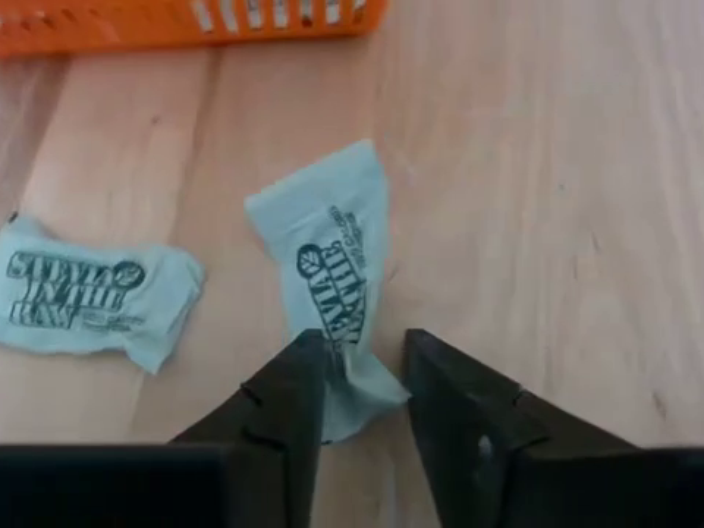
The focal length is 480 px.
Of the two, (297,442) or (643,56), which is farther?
(643,56)

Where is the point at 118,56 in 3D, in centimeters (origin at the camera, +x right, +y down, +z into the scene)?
(-6.8, -6.1, 13.3)

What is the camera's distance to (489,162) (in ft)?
0.401

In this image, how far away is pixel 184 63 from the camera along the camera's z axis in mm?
132

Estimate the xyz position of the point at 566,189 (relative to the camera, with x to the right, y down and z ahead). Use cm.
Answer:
(5.2, -1.8, 12.0)

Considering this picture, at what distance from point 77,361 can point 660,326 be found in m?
0.134

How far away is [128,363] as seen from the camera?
10.7cm

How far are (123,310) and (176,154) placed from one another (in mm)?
44

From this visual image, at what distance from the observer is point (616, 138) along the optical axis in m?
0.124

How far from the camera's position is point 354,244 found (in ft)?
0.372

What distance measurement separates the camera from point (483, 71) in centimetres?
13.1

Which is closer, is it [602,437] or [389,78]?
[602,437]

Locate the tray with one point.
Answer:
(138, 22)

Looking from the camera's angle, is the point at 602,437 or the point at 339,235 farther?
the point at 339,235

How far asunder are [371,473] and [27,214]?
0.108m

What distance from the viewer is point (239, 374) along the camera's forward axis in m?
0.107

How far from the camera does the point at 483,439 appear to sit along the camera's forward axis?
68 mm

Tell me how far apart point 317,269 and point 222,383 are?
34 mm
